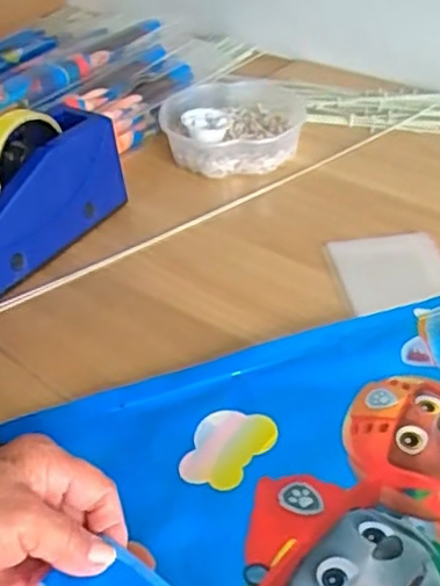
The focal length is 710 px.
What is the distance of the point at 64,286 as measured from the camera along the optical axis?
617mm

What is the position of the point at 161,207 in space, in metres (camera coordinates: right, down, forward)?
(-0.058, -0.087, 0.715)

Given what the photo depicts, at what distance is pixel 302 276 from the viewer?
0.596m

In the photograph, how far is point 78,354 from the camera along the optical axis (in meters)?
0.572

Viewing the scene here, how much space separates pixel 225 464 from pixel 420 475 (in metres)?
0.122

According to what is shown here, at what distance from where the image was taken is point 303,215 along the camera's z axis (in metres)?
0.679

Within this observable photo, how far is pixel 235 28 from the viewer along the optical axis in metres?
1.297

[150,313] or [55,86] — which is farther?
[55,86]

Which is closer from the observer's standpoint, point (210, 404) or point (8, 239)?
point (210, 404)

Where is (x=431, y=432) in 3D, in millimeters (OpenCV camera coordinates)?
(139, 91, 465)

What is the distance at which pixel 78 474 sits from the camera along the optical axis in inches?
14.50

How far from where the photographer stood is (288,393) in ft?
1.620

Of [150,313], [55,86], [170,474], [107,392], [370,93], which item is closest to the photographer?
[170,474]

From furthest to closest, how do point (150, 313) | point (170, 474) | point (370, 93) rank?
point (370, 93) → point (150, 313) → point (170, 474)

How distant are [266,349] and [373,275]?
0.404 ft

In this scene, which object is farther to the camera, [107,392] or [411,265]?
[411,265]

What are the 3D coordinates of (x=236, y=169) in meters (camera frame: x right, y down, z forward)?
(0.017, -0.128, 0.734)

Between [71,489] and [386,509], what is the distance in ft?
0.608

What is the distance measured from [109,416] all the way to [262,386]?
4.23 inches

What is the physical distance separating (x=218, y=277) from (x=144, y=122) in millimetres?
288

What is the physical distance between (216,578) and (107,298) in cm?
27.4

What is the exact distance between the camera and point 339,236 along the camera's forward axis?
65.3 cm

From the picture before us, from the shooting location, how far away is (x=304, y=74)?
3.114 ft
